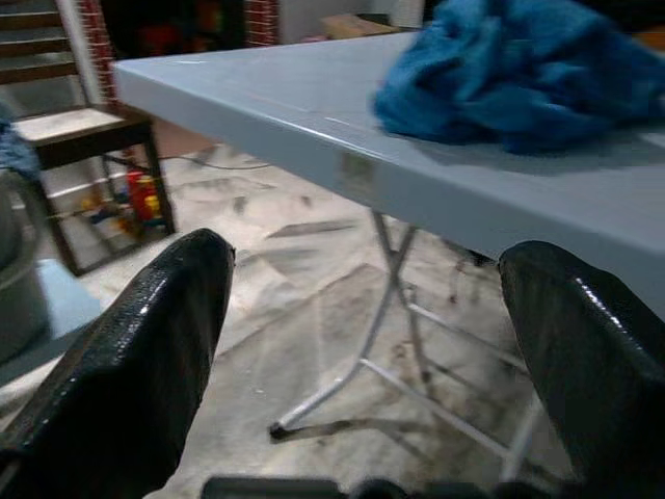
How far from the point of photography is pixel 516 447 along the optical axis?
69.8 cm

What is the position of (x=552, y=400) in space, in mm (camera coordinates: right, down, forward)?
(43, 30, 82)

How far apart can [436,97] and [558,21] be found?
0.098 meters

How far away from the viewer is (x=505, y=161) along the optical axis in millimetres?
283

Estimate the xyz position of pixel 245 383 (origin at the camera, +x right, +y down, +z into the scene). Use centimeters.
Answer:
(-20.6, 33.2, 101.3)

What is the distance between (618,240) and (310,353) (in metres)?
0.938

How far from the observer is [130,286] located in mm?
71

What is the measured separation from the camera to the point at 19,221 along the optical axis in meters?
0.674

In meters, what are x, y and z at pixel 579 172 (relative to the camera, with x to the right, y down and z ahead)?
(0.161, -0.048, 0.271)

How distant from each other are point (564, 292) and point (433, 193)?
0.207m

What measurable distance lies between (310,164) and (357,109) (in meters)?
0.082

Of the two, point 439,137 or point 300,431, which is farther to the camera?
point 300,431

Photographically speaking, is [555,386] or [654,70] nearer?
[555,386]

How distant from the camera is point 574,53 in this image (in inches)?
11.36

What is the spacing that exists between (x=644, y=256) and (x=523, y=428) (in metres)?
0.591

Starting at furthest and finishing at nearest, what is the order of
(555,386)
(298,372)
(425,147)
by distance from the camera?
(298,372) > (425,147) > (555,386)

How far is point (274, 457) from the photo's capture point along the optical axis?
0.862m

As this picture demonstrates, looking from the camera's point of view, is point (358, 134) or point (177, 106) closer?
point (358, 134)

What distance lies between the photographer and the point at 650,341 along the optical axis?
0.202 feet

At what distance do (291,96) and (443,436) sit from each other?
31.12 inches

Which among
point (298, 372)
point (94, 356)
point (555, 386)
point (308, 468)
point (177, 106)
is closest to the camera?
point (94, 356)

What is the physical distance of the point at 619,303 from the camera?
0.225 feet

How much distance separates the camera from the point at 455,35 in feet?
1.049
